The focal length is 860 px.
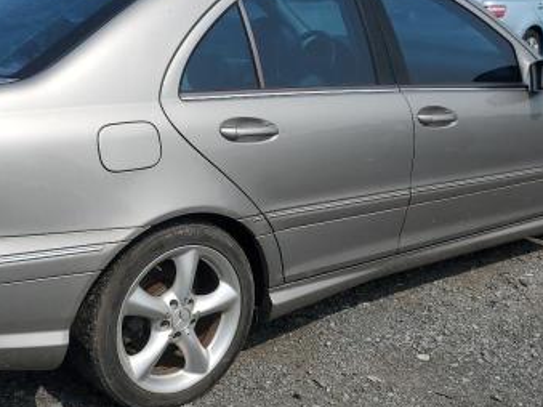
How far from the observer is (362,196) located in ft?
11.2

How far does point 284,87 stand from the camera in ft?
10.5

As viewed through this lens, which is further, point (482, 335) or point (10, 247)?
point (482, 335)

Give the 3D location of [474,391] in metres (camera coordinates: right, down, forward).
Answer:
(0.75, 0.70, 3.26)

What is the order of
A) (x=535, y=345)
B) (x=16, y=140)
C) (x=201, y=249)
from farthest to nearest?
(x=535, y=345) > (x=201, y=249) > (x=16, y=140)

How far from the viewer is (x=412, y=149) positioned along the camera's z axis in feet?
11.7

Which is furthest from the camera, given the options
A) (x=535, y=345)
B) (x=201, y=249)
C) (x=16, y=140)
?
(x=535, y=345)

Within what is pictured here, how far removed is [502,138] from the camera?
3.97 meters

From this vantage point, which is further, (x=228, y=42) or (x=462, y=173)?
(x=462, y=173)

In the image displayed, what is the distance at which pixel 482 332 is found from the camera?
378 centimetres

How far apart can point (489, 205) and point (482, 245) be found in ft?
0.70

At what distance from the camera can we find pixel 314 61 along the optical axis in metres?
3.36

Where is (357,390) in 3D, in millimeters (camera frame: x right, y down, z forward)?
(318, 689, 3228)

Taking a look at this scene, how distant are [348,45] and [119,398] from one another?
5.45ft

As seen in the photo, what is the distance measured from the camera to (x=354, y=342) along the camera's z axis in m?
3.62

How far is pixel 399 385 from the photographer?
3.28 m

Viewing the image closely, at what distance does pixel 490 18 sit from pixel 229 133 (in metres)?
1.75

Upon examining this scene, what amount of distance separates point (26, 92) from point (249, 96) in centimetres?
83

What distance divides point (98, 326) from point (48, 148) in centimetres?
60

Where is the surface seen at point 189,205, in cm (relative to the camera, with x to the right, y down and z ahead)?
(-27, 1, 283)

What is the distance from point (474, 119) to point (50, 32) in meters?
1.91

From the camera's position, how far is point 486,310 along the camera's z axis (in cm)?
402

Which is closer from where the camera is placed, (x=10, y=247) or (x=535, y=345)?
(x=10, y=247)
